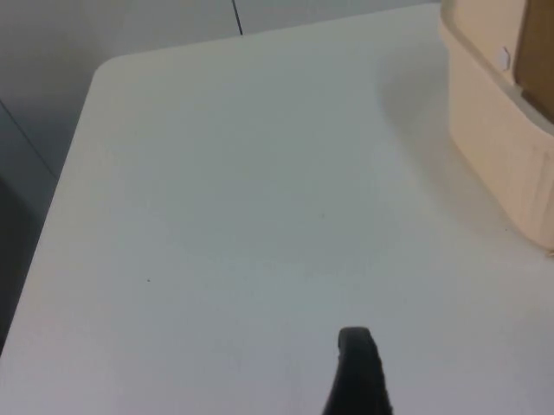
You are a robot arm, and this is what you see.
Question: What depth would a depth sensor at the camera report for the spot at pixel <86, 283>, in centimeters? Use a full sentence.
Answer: Seen from the camera, the spot at pixel <86, 283> lies at a depth of 51.2 centimeters.

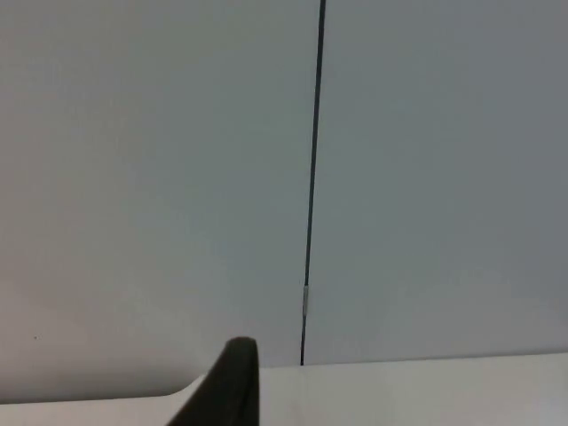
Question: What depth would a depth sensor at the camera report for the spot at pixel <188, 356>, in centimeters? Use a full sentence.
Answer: Seen from the camera, the spot at pixel <188, 356> lies at a depth of 62.0 centimeters.

